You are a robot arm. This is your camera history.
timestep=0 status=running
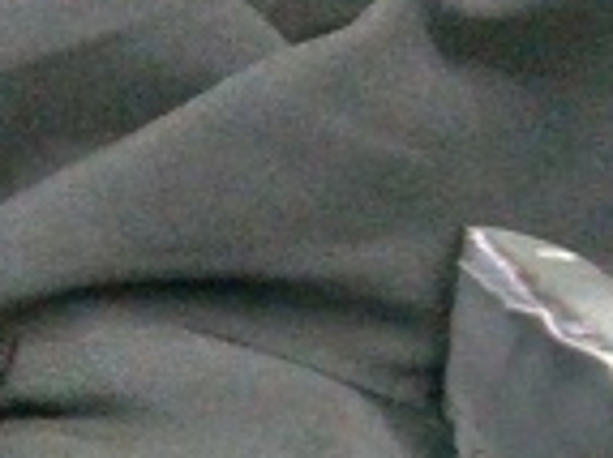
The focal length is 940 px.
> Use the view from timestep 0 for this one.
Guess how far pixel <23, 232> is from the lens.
Somewhere near 10.3 cm.
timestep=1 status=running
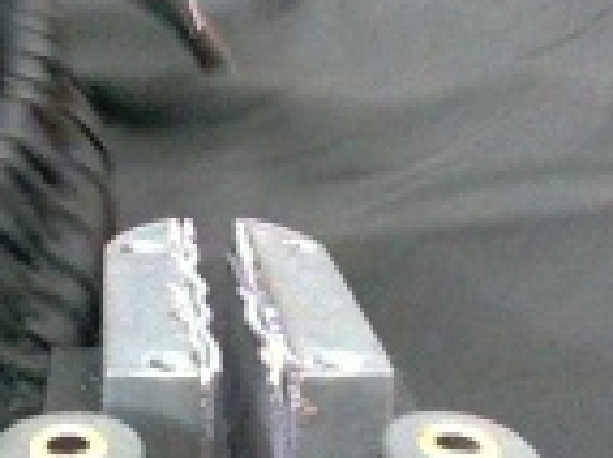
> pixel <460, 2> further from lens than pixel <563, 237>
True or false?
true
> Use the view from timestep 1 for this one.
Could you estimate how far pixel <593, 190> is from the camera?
17.6 cm from the camera.
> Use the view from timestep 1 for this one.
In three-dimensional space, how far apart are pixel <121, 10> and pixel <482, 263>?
Close to 10.4 cm.
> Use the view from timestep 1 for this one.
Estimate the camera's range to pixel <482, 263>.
I'd estimate 17.1 cm.
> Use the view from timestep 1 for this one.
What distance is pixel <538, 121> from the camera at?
The depth is 18.6 cm.
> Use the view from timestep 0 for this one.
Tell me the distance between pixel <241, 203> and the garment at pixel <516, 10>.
~3.5 cm
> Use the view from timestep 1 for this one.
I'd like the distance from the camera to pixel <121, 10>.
Somewhere near 21.7 cm.
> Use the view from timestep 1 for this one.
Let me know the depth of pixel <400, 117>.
Somewhere near 19.2 cm.
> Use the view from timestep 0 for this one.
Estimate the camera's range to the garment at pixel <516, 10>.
Looks like 10.3 cm.
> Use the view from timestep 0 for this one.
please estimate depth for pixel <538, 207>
Approximately 11.2 cm.
